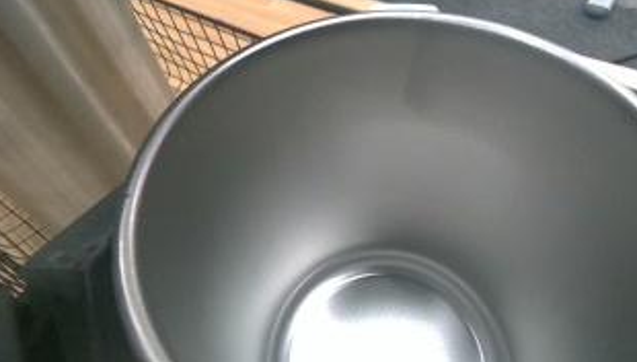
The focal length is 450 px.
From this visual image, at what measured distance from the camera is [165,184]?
0.251ft

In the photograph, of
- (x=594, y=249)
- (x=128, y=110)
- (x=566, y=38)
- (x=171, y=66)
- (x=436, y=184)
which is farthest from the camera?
(x=566, y=38)

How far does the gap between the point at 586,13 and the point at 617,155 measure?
57.48 inches

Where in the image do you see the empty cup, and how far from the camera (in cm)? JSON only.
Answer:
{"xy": [411, 221], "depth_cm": 11.2}

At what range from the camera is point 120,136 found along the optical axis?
0.644ft

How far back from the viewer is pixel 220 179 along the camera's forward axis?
0.294 ft

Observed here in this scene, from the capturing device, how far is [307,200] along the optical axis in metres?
0.106

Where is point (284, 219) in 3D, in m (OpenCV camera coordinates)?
(-0.008, 0.009, 0.105)

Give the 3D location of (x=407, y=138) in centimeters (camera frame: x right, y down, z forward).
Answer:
(2.0, -1.0, 10.1)

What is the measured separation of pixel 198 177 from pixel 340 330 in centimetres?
5.5

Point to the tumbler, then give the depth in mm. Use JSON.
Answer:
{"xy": [29, 66], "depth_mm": 159}

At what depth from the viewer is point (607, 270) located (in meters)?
0.078

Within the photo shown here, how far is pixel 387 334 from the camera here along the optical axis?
0.364ft

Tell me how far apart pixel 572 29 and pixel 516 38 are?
4.543ft

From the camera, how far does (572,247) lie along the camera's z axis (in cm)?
8.6

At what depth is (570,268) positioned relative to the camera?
0.086 metres

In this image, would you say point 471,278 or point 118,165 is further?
point 118,165

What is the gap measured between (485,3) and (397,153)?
4.690 feet

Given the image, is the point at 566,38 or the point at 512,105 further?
the point at 566,38
